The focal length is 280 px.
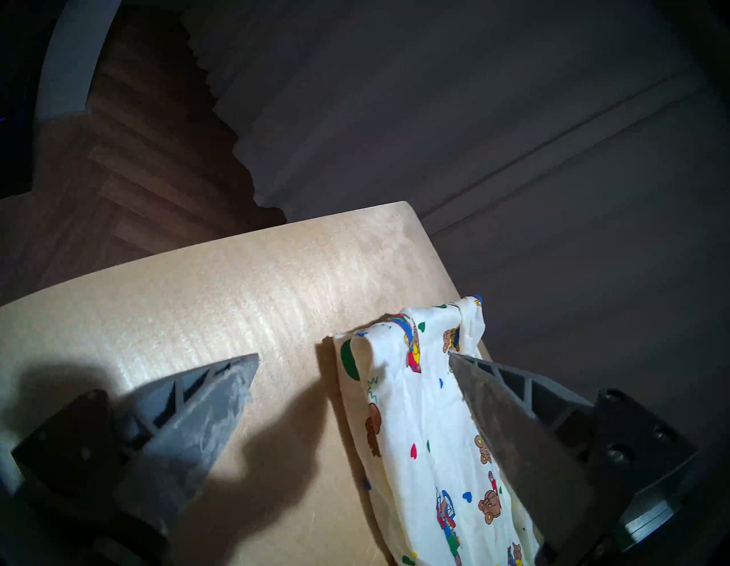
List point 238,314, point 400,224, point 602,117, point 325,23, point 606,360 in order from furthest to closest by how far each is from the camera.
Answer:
point 325,23 → point 606,360 → point 602,117 → point 400,224 → point 238,314

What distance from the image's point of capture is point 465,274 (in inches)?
35.10

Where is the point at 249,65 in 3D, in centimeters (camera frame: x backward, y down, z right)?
(-102.4, -90.0, -46.0)

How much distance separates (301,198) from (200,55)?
100.1 cm

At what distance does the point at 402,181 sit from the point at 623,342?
83.7 centimetres

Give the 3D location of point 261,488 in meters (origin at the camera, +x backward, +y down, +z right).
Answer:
(-0.123, 0.102, -0.048)

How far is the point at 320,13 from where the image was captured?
0.794 meters

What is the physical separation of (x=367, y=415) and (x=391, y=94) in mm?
911

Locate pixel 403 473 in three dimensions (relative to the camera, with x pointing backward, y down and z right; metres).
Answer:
(-0.145, 0.107, 0.024)

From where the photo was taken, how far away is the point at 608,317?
701 mm

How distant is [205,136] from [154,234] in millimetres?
578

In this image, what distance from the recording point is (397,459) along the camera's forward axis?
14.6 centimetres

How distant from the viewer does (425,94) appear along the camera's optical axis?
0.752 m

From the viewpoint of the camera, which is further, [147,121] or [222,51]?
[222,51]

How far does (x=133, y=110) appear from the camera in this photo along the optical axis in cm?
90.0

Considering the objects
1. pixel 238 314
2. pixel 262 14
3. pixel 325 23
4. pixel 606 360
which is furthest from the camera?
pixel 262 14

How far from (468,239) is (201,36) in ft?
5.374

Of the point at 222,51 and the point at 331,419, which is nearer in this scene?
the point at 331,419

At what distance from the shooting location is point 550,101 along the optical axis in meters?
0.612

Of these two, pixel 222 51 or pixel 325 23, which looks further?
pixel 222 51

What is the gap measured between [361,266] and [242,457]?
17.5 centimetres

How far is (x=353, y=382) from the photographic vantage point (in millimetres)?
172

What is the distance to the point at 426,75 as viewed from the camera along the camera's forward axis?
0.732 meters
